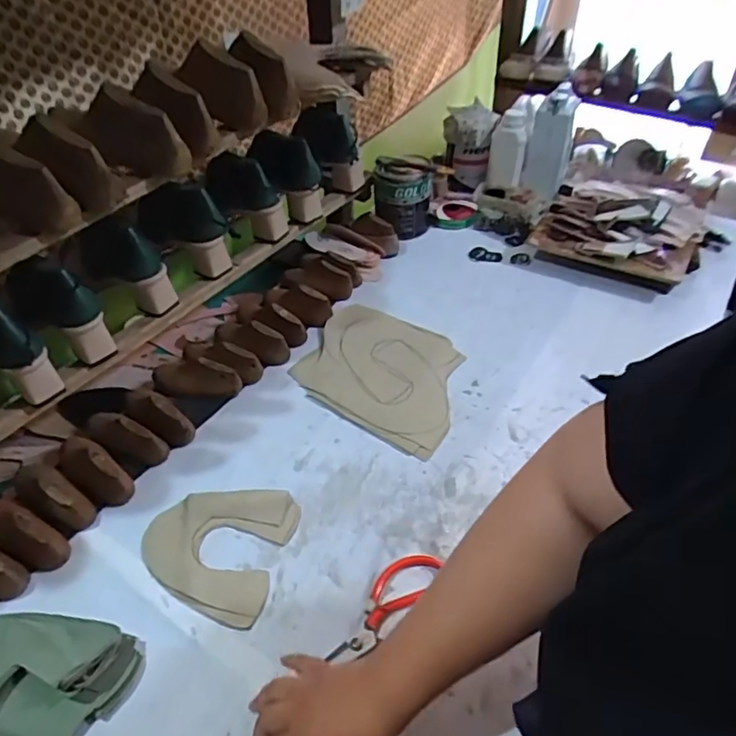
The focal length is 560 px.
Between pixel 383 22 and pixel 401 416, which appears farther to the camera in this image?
pixel 383 22

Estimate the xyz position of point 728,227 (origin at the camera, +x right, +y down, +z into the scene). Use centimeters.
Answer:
(68.8, -26.8, 109.9)

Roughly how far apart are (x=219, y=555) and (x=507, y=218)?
2.702ft

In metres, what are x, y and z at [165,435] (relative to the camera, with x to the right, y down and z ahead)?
(-0.281, 0.094, 0.773)

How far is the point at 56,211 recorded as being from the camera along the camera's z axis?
1.971ft

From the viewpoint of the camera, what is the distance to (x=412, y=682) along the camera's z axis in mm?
444

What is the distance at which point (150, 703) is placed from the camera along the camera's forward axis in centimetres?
54.4

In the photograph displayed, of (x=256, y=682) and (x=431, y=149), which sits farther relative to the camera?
(x=431, y=149)

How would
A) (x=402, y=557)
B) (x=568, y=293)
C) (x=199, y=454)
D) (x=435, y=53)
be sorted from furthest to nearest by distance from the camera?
1. (x=435, y=53)
2. (x=568, y=293)
3. (x=199, y=454)
4. (x=402, y=557)

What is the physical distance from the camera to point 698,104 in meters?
1.21

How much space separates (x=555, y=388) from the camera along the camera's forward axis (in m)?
0.84

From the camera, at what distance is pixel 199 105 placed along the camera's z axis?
0.69m

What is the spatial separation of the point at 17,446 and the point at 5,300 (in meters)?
0.29

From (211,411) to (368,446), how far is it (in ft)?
0.79

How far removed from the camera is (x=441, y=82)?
5.795 feet

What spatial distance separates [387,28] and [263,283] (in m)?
0.77

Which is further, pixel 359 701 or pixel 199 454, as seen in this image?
pixel 199 454

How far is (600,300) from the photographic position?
96.4 cm

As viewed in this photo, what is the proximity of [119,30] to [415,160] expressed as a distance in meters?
0.55

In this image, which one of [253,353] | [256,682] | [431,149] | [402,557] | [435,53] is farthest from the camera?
[431,149]

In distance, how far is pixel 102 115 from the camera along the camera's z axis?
2.237ft

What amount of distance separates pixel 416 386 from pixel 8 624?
56.7cm

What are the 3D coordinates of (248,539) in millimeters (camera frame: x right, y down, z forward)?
(-145, 207, 673)
